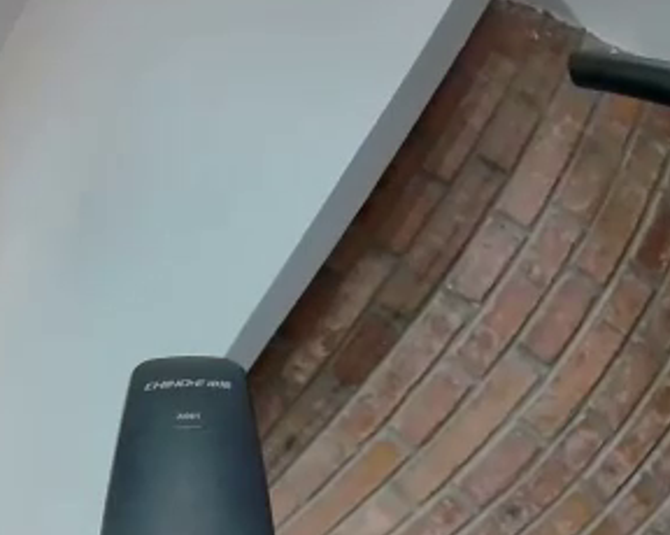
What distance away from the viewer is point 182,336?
437 millimetres

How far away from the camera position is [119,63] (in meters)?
0.623

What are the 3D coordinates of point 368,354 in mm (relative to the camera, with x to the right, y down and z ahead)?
(50, 118, 505)

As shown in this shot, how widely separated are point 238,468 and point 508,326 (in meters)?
0.453

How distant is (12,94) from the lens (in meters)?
0.861

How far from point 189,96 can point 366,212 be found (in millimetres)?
322

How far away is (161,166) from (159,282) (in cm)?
18.8

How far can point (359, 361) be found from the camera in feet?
1.661

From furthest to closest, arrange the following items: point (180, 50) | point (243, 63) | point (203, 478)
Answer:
point (180, 50)
point (243, 63)
point (203, 478)

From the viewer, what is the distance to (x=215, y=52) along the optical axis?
52.9 centimetres

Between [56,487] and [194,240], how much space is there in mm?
581

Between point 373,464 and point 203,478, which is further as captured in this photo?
point 373,464

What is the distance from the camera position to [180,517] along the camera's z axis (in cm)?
7.2

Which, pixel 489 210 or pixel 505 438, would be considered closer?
pixel 505 438

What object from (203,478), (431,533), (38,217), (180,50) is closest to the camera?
(203,478)

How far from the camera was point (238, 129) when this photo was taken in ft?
1.576

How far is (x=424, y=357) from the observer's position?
1.593 feet

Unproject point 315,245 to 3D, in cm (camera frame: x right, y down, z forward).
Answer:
(-2.3, -2.7, 45.2)

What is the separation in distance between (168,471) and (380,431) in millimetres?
442

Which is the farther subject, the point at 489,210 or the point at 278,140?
the point at 489,210

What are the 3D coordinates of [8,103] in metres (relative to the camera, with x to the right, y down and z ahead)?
(-0.999, -0.656, 0.860)

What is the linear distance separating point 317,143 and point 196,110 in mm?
214

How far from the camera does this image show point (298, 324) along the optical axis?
54.2cm
